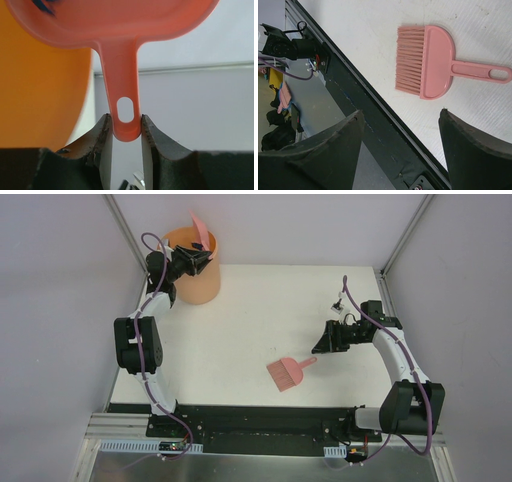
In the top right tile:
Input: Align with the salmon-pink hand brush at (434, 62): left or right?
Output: right
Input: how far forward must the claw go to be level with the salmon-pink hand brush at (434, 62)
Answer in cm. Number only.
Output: 13.5
